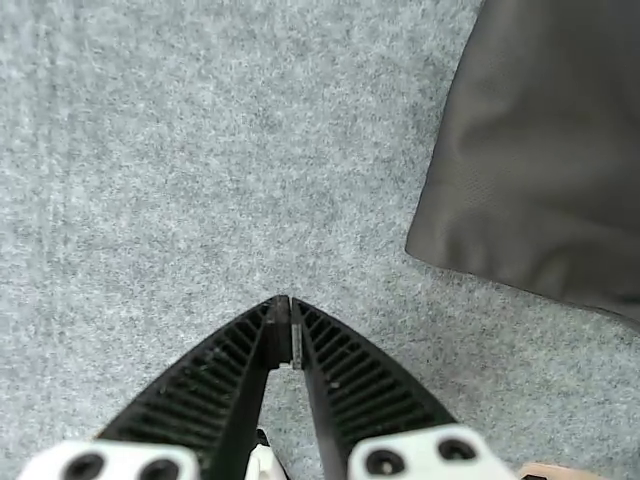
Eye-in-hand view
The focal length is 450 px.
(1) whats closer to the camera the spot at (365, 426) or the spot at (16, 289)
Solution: The spot at (365, 426)
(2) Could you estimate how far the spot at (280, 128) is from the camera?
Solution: 19.8 centimeters
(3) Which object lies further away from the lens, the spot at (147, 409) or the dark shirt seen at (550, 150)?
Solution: The dark shirt seen at (550, 150)
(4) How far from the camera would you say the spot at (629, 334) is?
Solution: 23.9 centimeters
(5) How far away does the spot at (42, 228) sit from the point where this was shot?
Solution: 21.4 centimeters
